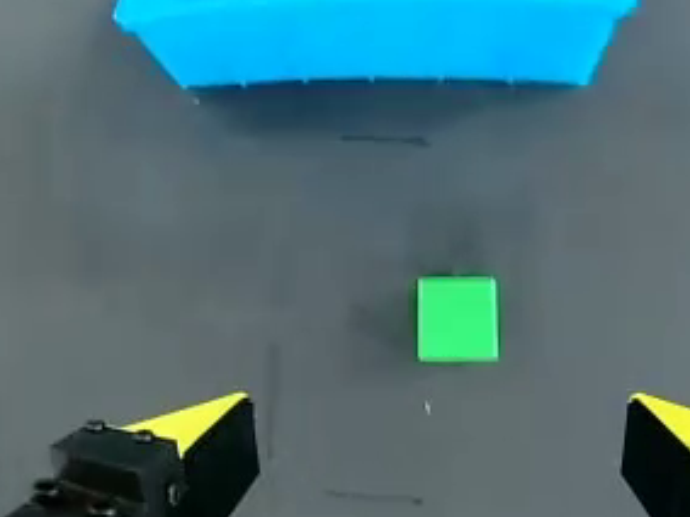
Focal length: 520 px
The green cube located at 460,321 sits 0.18 m from the camera.
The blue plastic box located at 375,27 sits 0.20 m from the camera.
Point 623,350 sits 0.19 m from the camera.
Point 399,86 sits 0.24 m from the camera.
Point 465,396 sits 0.20 m from the camera.
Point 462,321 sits 0.18 m from the camera.
